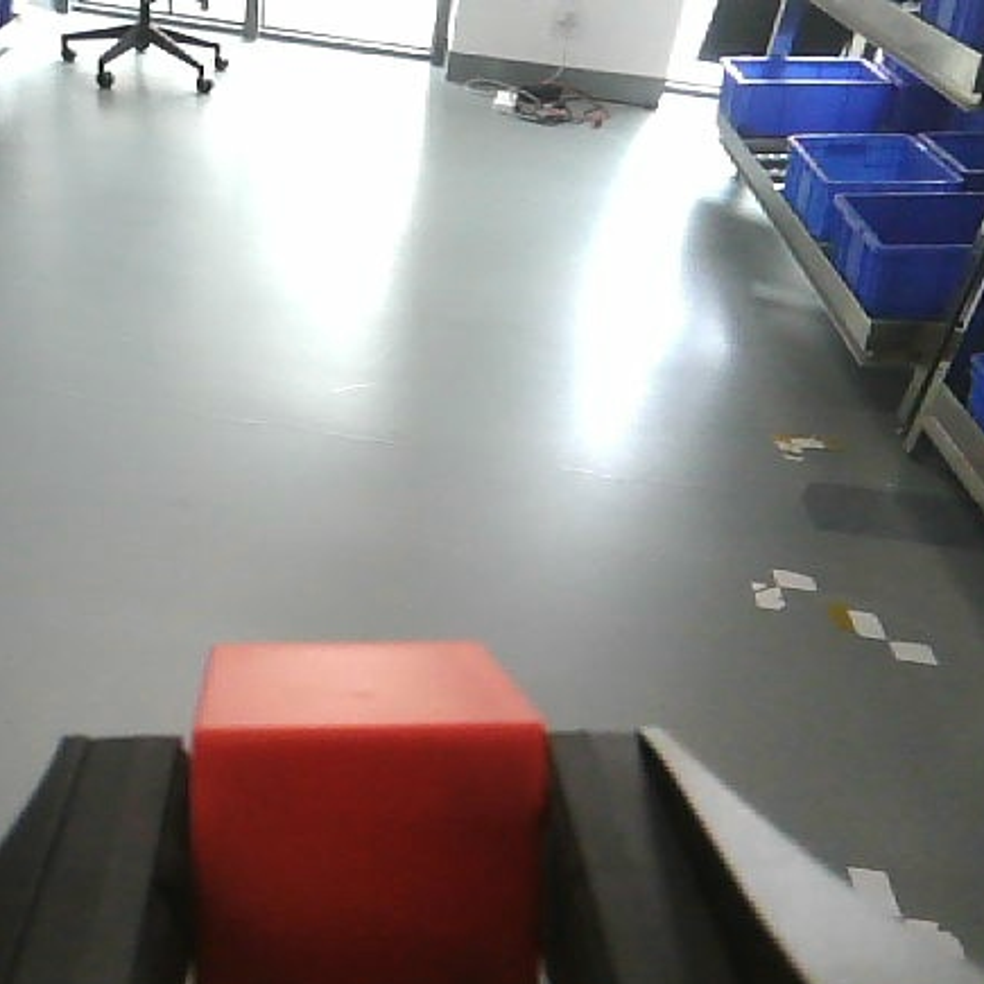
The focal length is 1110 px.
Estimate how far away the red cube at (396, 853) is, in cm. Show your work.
Physical size ≈ 3.1 cm
Opposite edges: (195, 856), (539, 852)
Size in pixels = √((539 − 195)² + (856 − 852)²) = 344 px
Depth = focal length × physical size / size in pixels = 1110 × 3.1 / 344 = 10.0 cm
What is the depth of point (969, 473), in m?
2.061
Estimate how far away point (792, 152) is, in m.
2.939
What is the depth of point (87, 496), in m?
1.897
